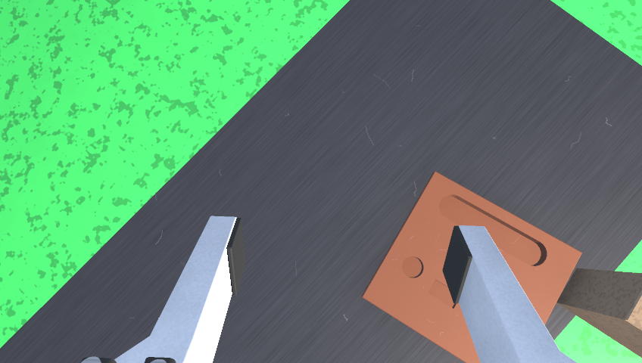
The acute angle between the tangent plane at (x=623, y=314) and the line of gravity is 1°.
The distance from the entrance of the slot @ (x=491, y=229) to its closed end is 0.9 cm.
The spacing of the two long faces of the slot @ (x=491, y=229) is 1.9 cm.
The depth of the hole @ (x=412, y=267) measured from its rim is 0.8 cm.
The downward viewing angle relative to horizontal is 79°.
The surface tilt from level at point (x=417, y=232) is 0°.
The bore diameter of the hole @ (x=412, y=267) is 1.6 cm.
